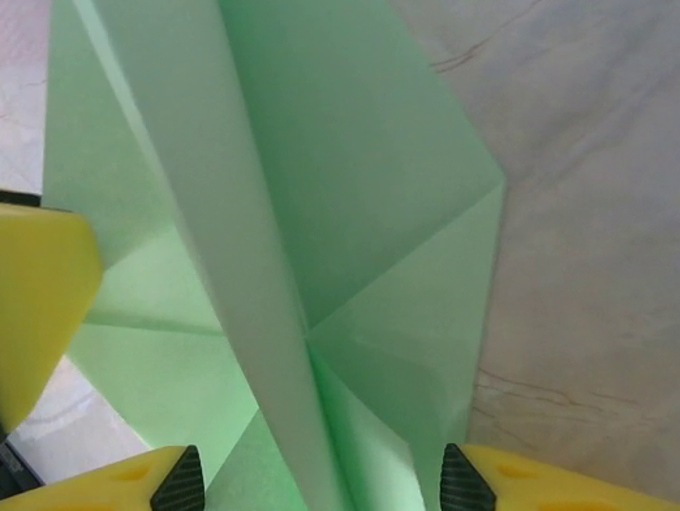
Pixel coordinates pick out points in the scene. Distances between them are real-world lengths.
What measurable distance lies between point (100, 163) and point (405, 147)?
60mm

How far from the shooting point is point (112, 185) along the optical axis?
0.334 ft

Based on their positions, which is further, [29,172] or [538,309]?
[29,172]

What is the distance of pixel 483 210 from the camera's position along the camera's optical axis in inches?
3.25

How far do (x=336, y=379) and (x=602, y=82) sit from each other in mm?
71

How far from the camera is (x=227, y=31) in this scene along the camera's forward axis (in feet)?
0.32

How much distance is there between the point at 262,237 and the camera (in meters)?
0.10

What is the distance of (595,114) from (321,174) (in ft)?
0.16

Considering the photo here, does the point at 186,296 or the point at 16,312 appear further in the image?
the point at 186,296

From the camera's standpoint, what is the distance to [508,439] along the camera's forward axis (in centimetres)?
9.0

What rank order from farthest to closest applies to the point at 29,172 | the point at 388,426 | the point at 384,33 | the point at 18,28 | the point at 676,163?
the point at 29,172 > the point at 18,28 > the point at 388,426 > the point at 384,33 > the point at 676,163

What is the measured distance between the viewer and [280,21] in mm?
95

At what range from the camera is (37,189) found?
0.661ft

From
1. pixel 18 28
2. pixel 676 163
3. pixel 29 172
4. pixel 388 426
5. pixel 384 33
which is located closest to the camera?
pixel 676 163

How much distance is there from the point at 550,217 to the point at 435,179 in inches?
0.76

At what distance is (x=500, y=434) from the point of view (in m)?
0.09

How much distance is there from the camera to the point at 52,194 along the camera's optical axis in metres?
0.10

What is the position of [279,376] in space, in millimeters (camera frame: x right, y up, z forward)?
(-11, -22, 93)

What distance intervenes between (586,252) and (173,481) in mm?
70

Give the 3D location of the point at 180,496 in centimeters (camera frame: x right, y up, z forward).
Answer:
(-2.5, -3.8, 7.8)

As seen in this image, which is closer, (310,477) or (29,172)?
(310,477)

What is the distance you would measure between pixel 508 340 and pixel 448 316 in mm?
11

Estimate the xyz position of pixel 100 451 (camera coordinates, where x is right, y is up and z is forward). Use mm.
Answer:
(-116, -95, 238)
